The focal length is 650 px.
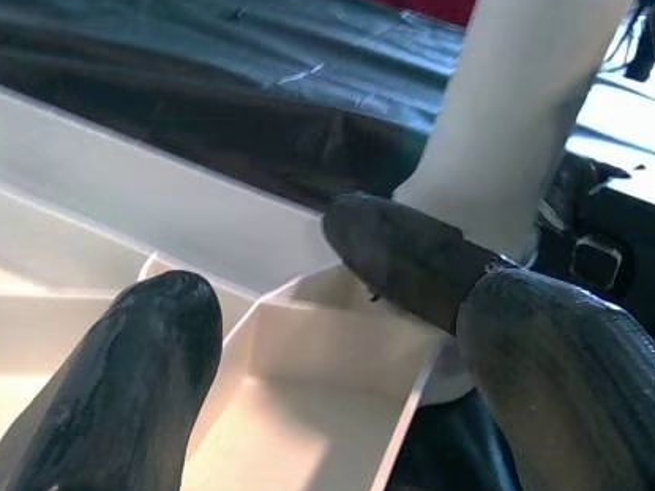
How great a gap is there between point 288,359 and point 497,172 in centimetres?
7.0

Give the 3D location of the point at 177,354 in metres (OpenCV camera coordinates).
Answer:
(-0.018, 0.013, 0.076)

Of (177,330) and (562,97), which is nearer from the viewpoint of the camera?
(177,330)

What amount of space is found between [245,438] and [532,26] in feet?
0.37

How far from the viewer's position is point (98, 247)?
18.2cm

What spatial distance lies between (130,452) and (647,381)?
5.2 cm

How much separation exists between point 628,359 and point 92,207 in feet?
0.54

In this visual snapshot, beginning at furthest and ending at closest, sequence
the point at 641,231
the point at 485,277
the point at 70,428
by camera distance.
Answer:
the point at 641,231 → the point at 485,277 → the point at 70,428

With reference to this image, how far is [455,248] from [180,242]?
0.09 metres

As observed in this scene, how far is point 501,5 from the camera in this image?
149 millimetres

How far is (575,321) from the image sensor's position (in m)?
0.07

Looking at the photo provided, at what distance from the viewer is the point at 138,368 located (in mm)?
68

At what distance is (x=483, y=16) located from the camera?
0.15 meters

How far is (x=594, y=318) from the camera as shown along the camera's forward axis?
0.243 ft

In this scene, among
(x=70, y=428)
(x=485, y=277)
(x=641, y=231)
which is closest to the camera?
(x=70, y=428)

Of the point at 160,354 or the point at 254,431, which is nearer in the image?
the point at 160,354

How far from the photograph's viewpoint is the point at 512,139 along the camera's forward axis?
0.15 m

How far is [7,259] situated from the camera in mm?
187

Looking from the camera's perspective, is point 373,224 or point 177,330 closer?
point 177,330

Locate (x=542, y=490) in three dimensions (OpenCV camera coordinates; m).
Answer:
(0.025, 0.029, 0.076)

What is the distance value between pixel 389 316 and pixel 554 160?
5.7cm

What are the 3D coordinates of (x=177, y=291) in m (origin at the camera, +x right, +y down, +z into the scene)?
(-0.021, 0.006, 0.088)

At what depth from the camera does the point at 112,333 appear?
7.4 cm
